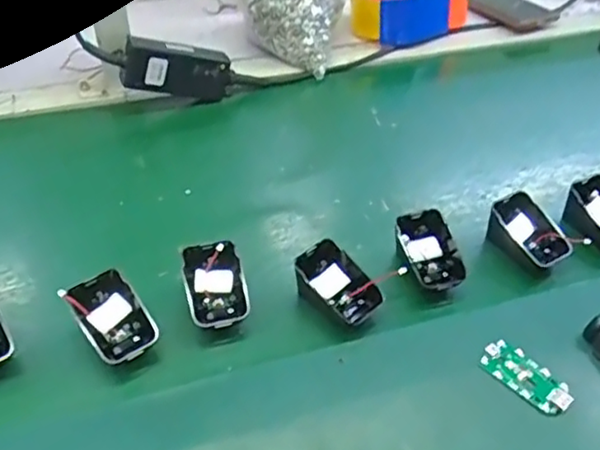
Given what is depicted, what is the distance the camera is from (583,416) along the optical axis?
0.428 metres

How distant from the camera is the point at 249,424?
422 millimetres

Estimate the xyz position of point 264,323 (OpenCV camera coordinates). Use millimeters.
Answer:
(-27, 77, 492)

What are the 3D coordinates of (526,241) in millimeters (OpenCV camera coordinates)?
(199, 15, 554)

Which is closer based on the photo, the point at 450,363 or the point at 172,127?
the point at 450,363

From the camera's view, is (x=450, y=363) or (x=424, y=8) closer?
(x=450, y=363)

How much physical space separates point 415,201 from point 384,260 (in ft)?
0.304

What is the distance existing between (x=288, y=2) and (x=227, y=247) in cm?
39.8

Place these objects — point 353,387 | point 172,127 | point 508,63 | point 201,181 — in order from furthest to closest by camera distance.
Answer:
point 508,63 > point 172,127 > point 201,181 > point 353,387

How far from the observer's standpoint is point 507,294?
525 mm

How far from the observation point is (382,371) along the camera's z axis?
451 millimetres

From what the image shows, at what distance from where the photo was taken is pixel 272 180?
62.8 cm

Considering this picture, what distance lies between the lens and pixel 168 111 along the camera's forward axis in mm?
763

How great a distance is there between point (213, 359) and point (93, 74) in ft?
1.414

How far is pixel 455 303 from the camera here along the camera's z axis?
1.691ft

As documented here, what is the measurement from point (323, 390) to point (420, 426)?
69 millimetres

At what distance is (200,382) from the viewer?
0.452 meters

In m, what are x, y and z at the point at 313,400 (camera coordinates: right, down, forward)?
(0.009, 0.119, 0.429)

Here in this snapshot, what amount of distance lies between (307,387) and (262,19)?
50.4cm

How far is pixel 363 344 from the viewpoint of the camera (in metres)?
0.474

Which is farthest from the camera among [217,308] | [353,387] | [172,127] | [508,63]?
[508,63]

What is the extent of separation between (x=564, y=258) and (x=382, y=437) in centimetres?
23.5

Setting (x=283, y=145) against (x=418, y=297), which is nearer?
(x=418, y=297)
